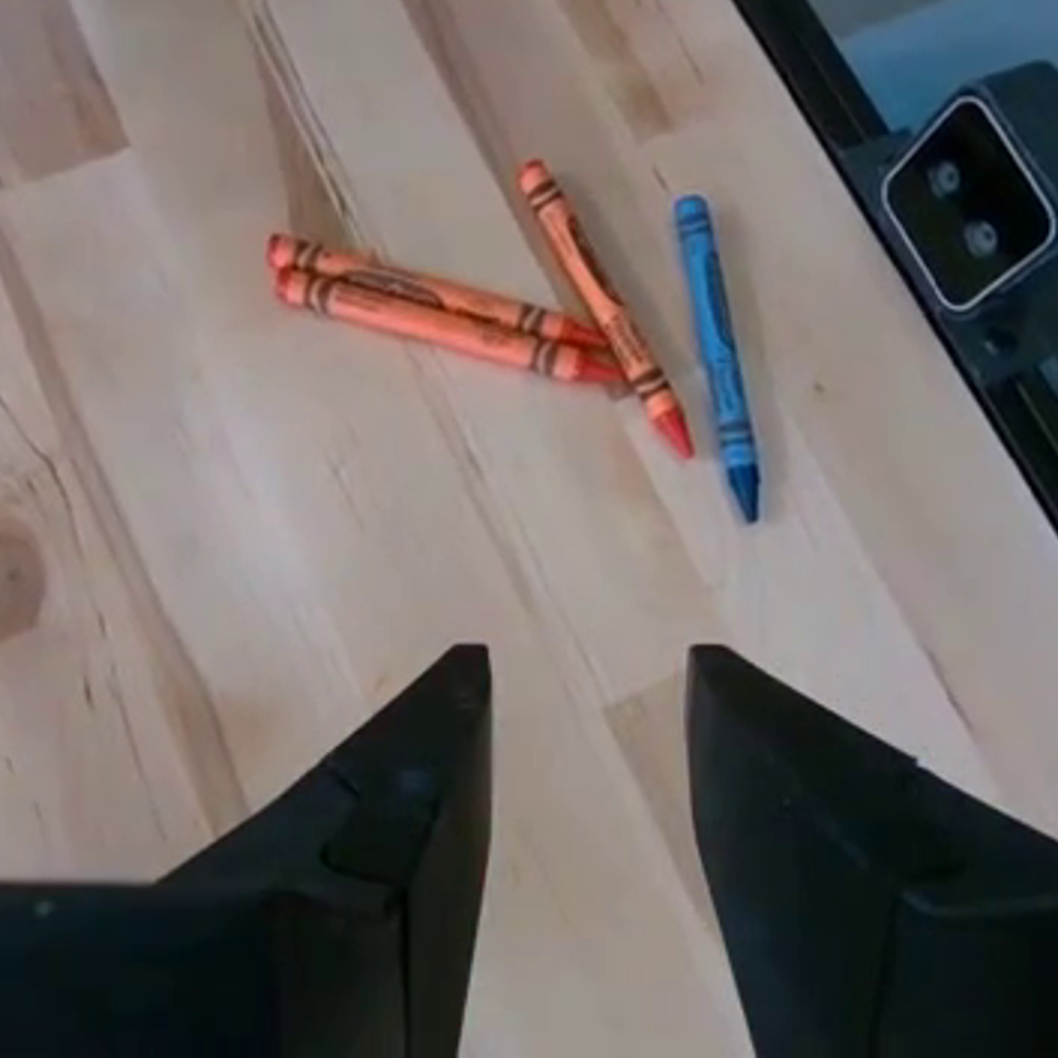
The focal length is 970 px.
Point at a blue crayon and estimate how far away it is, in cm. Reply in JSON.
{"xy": [693, 214], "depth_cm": 26.7}
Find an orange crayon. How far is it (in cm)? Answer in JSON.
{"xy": [328, 295], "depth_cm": 25.2}
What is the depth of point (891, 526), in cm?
25.6
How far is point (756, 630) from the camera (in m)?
0.25
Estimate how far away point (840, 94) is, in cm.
28.8
